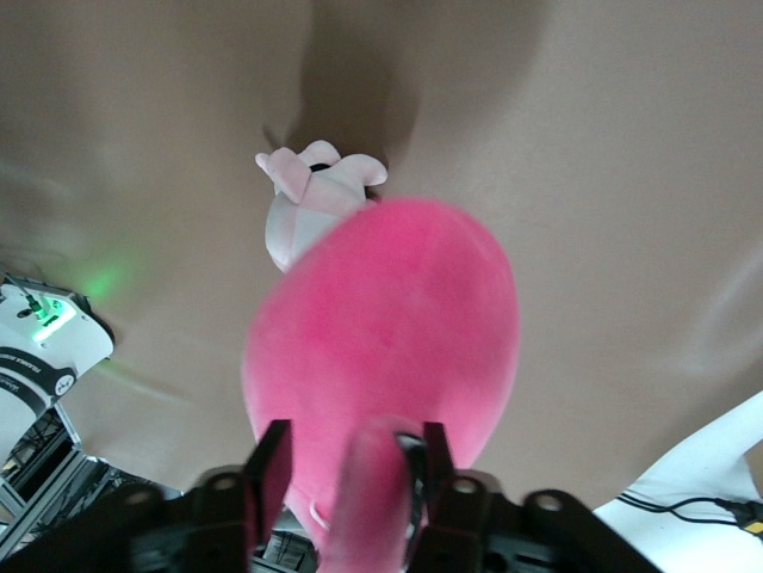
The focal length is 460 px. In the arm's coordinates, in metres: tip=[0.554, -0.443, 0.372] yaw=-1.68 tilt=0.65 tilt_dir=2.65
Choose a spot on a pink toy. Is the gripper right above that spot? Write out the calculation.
Pink toy: at (394, 322)
Spot straight below the gripper: (355, 466)
Gap right in the picture ~ 0.001 m
Gap up in the picture ~ 0.022 m
Picture right, in the arm's axes = (cos(yaw), sin(yaw)) = (cos(-1.68), sin(-1.68)) = (-0.109, -0.994)
Picture up, in the arm's axes = (-sin(yaw), cos(yaw)) = (0.994, -0.109)
Move = gap right * picture right + gap up * picture up = 0.001 * (-0.109, -0.994) + 0.022 * (0.994, -0.109) = (0.022, -0.003) m
Goal = tip + move = (0.554, -0.443) + (0.022, -0.003) = (0.576, -0.446) m
Distance to move = sqrt(0.022**2 + (-0.003)**2) = 0.022 m
Lined up (within 0.02 m)? 0.022 >= 0.02, so no
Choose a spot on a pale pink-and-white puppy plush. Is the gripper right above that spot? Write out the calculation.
Pale pink-and-white puppy plush: at (311, 196)
Spot straight below the gripper: (355, 466)
Gap right in the picture ~ -0.124 m
Gap up in the picture ~ -0.035 m (measured parallel to the ground, though from here the point appears above the landing spot)
Picture right, in the arm's axes = (cos(yaw), sin(yaw)) = (cos(-1.68), sin(-1.68)) = (-0.109, -0.994)
Picture up, in the arm's axes = (-sin(yaw), cos(yaw)) = (0.994, -0.109)
Move = gap right * picture right + gap up * picture up = -0.124 * (-0.109, -0.994) + (-0.035) * (0.994, -0.109) = (-0.021, 0.127) m
Goal = tip + move = (0.554, -0.443) + (-0.021, 0.127) = (0.533, -0.316) m
Distance to move = sqrt((-0.021)**2 + 0.127**2) = 0.129 m
Lined up (within 0.02 m)? 0.129 >= 0.02, so no
